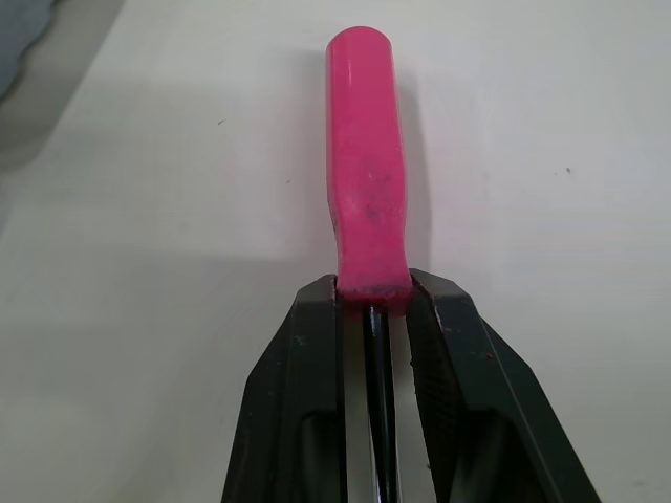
Which is nearer to the camera, would you say: the spot at [152, 249] or the spot at [377, 418]?
=> spot at [377, 418]
Tell me which of the spot at [424, 168] and the screwdriver at [364, 200] is more distant from the lens.
=> spot at [424, 168]
Which lies at a shorter distance from the camera: the spot at [492, 247] or the spot at [449, 299]?
=> spot at [449, 299]
Distance from camera to the spot at [428, 190]: does it exceed 20 cm?
=> nope
From the camera, how far is the spot at [565, 173] in cm? Leave out the unit.
=> 12.3
how far is it the spot at [492, 247] to the screwdriver at [364, 200]
Measure in cm. Leave out the unit.
=> 4.0
